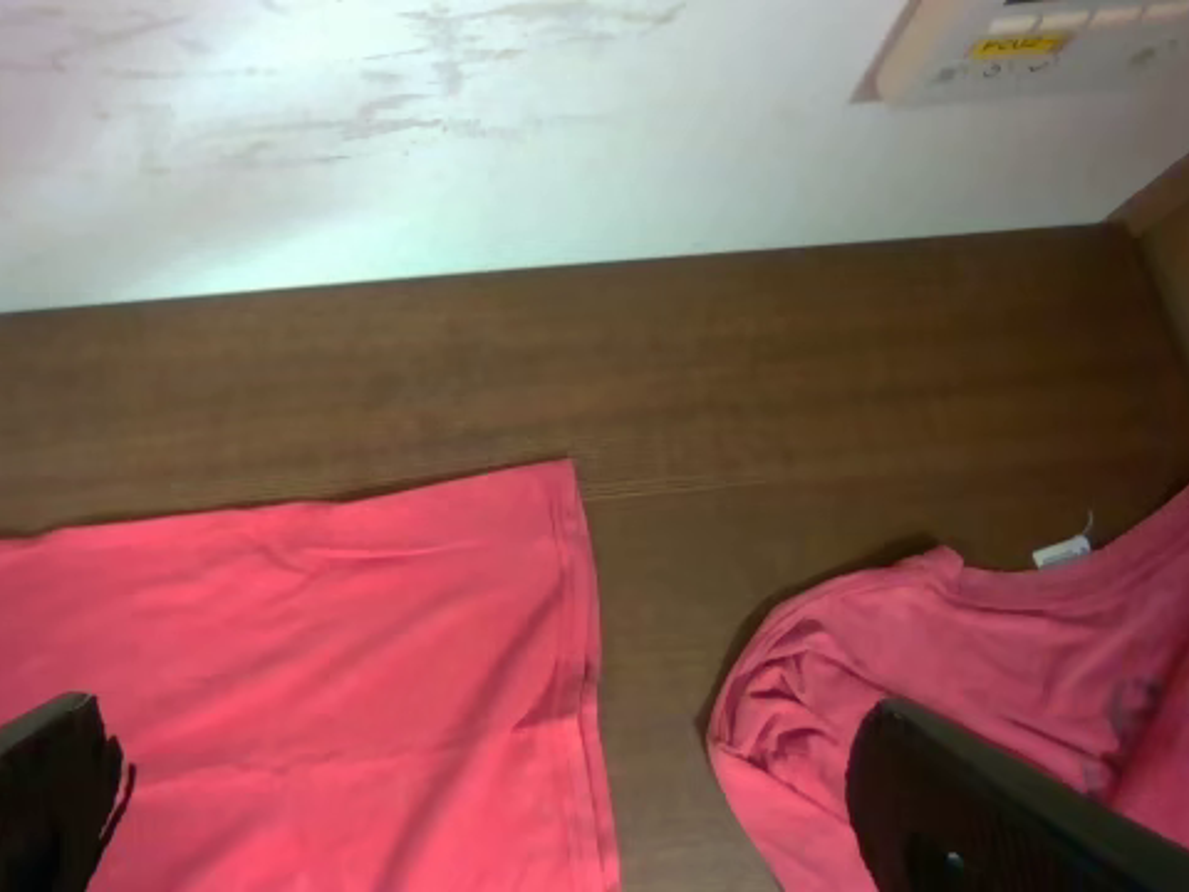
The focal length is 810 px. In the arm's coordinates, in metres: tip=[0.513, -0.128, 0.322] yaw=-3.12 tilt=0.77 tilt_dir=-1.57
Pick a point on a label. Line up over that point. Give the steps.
Label: at (1036, 45)
Going straight down, the gripper lands at: (473, 732)
Offset right in the image ≈ 0.231 m
Offset up in the image ≈ 0.268 m
Image right, in the arm's axes = (cos(yaw), sin(yaw)) = (cos(-3.12), sin(-3.12)) = (-1.000, -0.022)
Image up, in the arm's axes = (-sin(yaw), cos(yaw)) = (0.022, -1.000)
Move = offset right * image right + offset up * image up = 0.231 * (-1.000, -0.022) + 0.268 * (0.022, -1.000) = (-0.225, -0.273) m
Goal = tip + move = (0.513, -0.128) + (-0.225, -0.273) = (0.288, -0.401) m
Distance to move = sqrt((-0.225)^2 + (-0.273)^2) = 0.354 m
Lined up before the move (within 0.02 m)? 0.354 >= 0.02, so no
